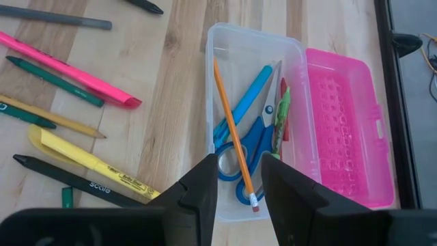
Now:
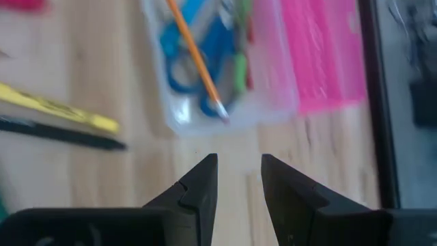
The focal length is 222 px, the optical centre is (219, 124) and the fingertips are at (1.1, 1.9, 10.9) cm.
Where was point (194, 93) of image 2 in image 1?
[232, 181]
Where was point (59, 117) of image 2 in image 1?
[128, 188]
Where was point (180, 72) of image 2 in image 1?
[224, 162]
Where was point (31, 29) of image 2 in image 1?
[122, 118]
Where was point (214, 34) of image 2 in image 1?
[255, 130]
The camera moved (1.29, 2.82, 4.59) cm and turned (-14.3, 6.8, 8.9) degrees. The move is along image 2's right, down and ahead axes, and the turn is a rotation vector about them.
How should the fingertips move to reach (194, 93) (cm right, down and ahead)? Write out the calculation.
In image 1: (232, 181)
Lens distortion: small
Corrected for the turn = (232, 181) rotated by (14.3, -6.8, -8.9) degrees = (210, 124)
Parallax in y = 124 − 93 = 31 px
Pixels from centre = 124 − 124 = 0 px
Depth = (focal length × move down − pixels from centre × move ahead) / parallax = (222 × 2.82 − 0 × 4.59) / 31 = (626.04 − 0) / 31 = 626.04 / 31 = 20.2 cm
Right of the camera = (x − centre x) × depth / focal length = (194 − 219) × 20.2 / 222 = -2.3 cm
Down from the camera = (y − centre y) × depth / focal length = (93 − 124) × 20.2 / 222 = -2.8 cm
From the fingertips = (right, down, depth) − fingertips = (-2.3, -2.8, 20.2) − (1.1, 1.9, 10.9) = (-3.4, -4.7, 9.3) cm
Between the fingers? no
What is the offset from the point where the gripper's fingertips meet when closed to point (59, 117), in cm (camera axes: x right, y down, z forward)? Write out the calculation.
In image 1: (128, 188)
Lens distortion: small
Corrected for the turn = (128, 188) rotated by (14.3, -6.8, -8.9) degrees = (108, 148)
Parallax in x = 108 − 59 = 49 px
Pixels from centre = 108 − 219 = -111 px
Depth = (focal length × move right − pixels from centre × move ahead) / parallax = (222 × 1.29 − (-111) × 4.59) / 49 = (286.38 − (-509.49)) / 49 = 795.87 / 49 = 16.2 cm
Right of the camera = (x − centre x) × depth / focal length = (59 − 219) × 16.2 / 222 = -11.7 cm
Down from the camera = (y − centre y) × depth / focal length = (117 − 124) × 16.2 / 222 = -0.5 cm
From the fingertips = (right, down, depth) − fingertips = (-11.7, -0.5, 16.2) − (1.1, 1.9, 10.9) = (-12.8, -2.4, 5.3) cm
Between the fingers? no
